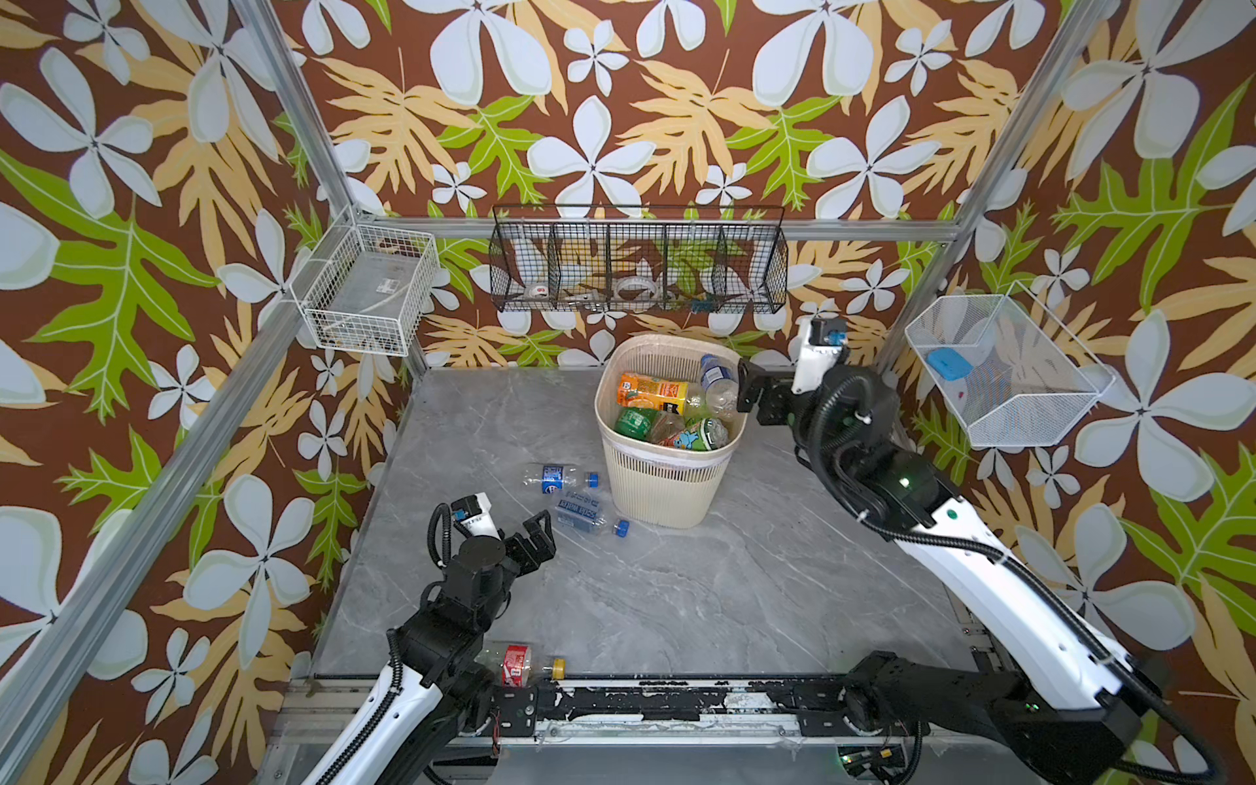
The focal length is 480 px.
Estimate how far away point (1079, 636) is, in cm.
39.9
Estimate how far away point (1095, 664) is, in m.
0.389
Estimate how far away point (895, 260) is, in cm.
102.3
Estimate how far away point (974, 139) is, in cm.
83.3
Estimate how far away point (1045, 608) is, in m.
0.409
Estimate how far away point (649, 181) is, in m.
0.886
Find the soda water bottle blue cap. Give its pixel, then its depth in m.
(580, 511), 0.920 m
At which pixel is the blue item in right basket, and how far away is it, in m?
(952, 366), 0.875 m
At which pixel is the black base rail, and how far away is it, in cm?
(837, 704), 75.8 cm
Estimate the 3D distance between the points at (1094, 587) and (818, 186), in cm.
77.0
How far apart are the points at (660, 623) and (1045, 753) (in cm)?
53.0
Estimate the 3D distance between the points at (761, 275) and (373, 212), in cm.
78.6
